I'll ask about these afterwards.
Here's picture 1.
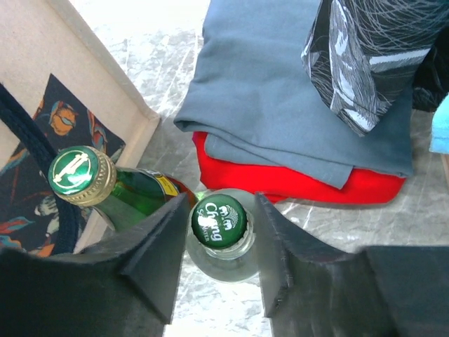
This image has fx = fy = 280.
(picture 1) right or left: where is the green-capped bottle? left
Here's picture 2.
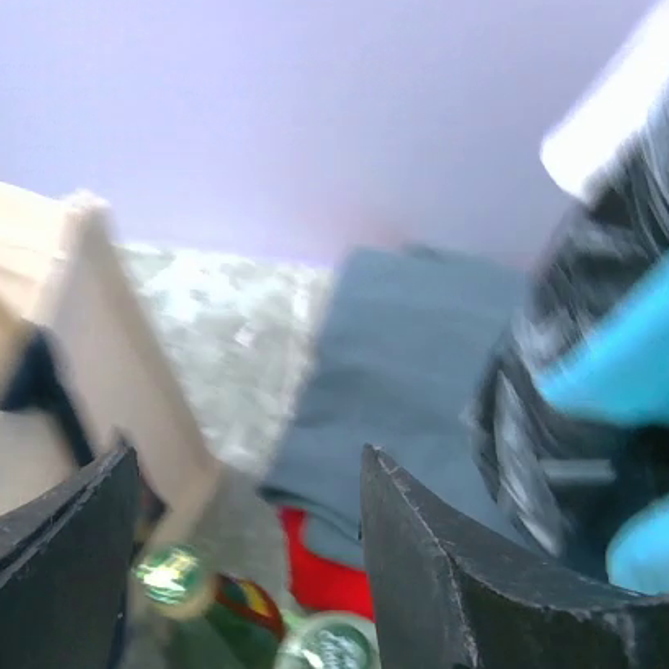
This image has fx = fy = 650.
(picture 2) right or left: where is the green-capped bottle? left
